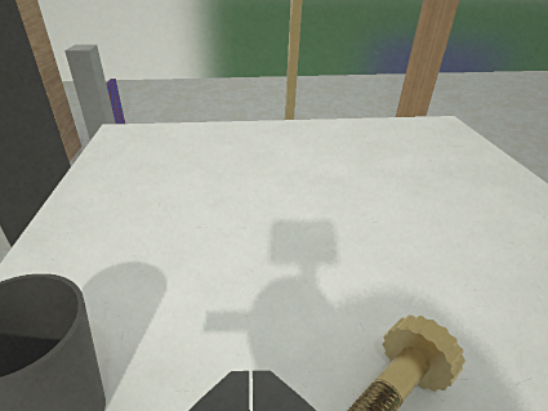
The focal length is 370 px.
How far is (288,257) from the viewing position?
1.192 ft

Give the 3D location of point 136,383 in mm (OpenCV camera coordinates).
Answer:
(-97, 125, 243)

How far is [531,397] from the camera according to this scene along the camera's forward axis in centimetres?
25.2

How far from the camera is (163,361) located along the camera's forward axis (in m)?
0.26

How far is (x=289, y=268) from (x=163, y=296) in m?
0.12

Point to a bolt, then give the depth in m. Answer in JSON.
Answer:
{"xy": [402, 375], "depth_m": 0.224}

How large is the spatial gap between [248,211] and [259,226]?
3.1 cm

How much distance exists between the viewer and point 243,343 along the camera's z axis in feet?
0.90

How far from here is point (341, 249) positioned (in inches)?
14.83

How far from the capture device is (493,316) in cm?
31.1

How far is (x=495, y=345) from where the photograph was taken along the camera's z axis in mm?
286

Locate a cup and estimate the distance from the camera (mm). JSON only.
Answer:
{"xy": [12, 342], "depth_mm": 205}

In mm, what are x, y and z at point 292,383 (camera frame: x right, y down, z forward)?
(12, 124, 250)

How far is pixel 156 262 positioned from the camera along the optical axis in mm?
349
